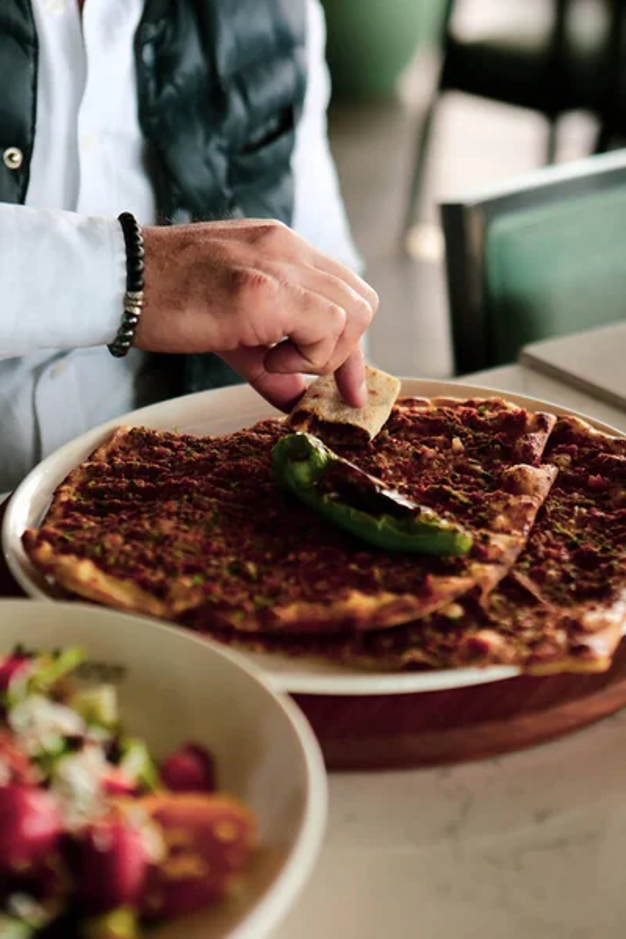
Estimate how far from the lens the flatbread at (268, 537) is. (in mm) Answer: 841
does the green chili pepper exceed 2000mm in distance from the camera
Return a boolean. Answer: False
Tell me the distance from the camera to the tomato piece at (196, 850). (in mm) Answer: 636
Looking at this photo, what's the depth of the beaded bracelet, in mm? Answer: 927
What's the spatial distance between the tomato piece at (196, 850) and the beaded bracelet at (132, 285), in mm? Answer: 376
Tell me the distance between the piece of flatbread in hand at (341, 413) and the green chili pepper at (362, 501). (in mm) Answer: 126
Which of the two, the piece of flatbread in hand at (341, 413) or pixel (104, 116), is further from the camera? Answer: pixel (104, 116)
